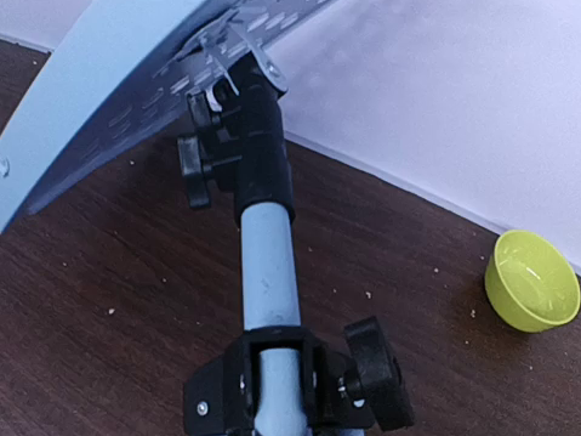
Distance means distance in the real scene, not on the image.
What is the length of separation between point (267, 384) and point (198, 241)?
11.22 inches

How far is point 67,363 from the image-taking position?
27.0 centimetres

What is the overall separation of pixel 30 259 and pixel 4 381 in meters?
0.117

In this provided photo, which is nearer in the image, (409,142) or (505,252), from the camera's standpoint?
(505,252)

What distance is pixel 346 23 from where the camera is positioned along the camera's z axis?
0.404 meters

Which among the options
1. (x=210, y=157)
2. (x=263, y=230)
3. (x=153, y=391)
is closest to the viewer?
(x=263, y=230)

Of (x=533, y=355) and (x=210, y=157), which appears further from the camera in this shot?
(x=533, y=355)

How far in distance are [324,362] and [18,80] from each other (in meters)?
0.611

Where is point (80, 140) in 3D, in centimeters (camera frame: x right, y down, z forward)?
(-11.3, -4.3, 20.1)

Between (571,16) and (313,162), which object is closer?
(571,16)

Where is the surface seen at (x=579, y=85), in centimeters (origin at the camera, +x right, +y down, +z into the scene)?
(29.8, -13.7, 33.7)

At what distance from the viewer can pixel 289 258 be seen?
0.141 metres

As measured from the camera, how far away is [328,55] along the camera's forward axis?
1.427ft

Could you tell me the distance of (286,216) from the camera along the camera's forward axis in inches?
6.11

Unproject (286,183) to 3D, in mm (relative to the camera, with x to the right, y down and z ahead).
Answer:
(-1, -13, 164)

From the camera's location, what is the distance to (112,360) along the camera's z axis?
28.2 centimetres

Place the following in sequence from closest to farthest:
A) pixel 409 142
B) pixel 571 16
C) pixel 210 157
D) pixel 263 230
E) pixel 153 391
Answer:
1. pixel 263 230
2. pixel 210 157
3. pixel 153 391
4. pixel 571 16
5. pixel 409 142

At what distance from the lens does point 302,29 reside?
424 mm

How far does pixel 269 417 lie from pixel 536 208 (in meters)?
0.476

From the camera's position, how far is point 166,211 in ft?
1.272

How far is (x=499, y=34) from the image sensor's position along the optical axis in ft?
1.135

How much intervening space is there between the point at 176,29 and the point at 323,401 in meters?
0.144

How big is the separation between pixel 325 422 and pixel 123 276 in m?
0.278
